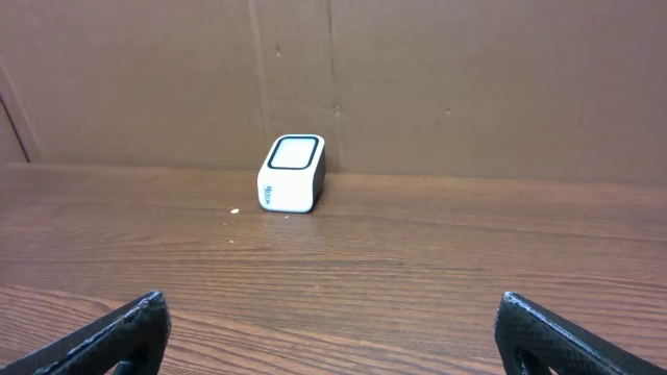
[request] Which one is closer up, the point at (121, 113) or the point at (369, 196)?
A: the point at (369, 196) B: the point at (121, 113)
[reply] A
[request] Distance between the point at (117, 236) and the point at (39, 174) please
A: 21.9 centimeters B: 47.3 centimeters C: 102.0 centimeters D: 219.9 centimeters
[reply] B
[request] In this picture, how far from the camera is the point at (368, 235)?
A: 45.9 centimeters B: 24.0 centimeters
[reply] A
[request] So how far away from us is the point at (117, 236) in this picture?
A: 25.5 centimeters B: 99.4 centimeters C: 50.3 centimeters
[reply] C
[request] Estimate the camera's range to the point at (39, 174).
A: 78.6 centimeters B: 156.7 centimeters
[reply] A
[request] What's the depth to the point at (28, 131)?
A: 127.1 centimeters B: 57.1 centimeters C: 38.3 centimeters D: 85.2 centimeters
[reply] D
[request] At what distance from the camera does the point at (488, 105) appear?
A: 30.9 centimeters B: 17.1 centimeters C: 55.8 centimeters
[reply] C
